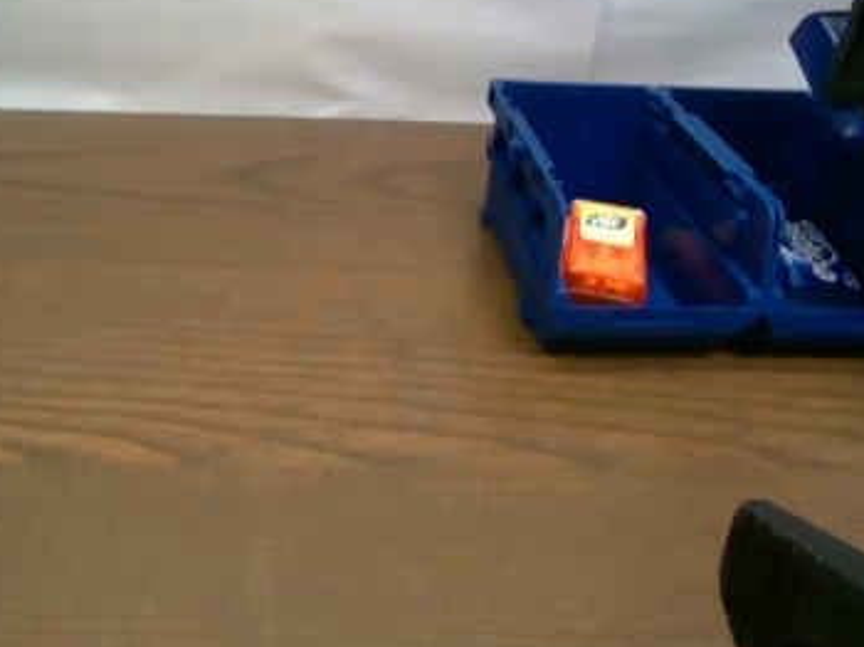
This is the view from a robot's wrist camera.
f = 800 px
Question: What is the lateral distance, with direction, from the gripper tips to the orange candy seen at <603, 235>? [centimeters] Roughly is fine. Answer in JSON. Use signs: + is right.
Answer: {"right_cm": 12}

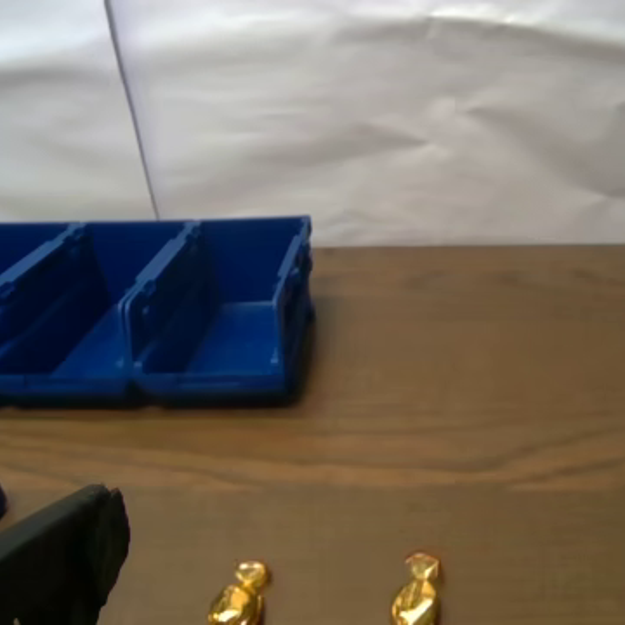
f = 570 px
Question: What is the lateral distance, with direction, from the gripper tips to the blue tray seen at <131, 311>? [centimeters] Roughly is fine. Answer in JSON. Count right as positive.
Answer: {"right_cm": -17}

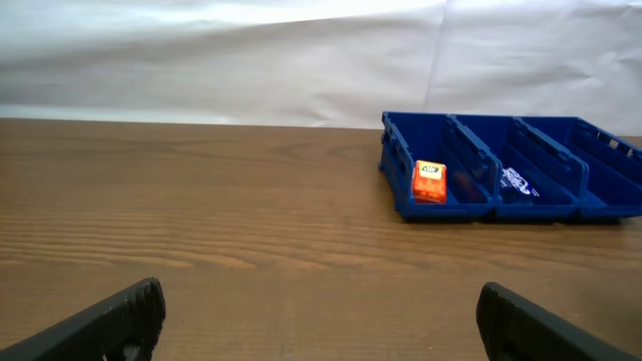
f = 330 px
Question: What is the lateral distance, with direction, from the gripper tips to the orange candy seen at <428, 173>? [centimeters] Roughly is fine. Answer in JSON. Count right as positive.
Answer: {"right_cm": 12}

